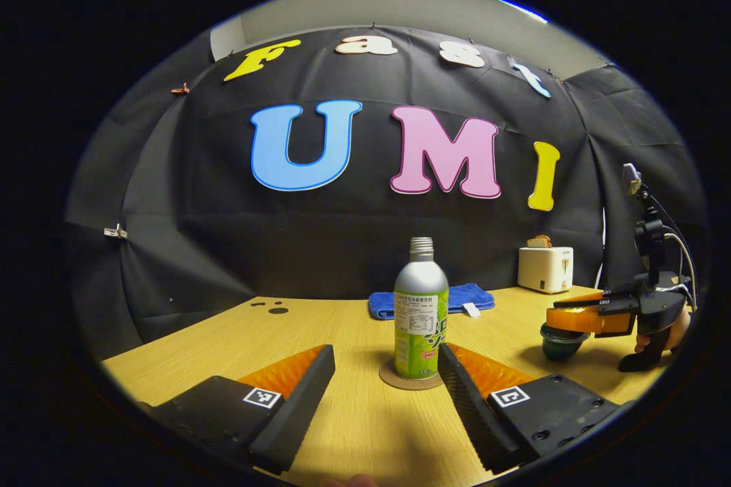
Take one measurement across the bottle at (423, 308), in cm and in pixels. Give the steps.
True span ≈ 5.4 cm
Edge pixels: (394, 308), (447, 308)
Apparent span = 447 - 394 = 53 px
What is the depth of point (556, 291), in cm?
52.5
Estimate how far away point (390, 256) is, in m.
0.569
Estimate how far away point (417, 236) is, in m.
0.566
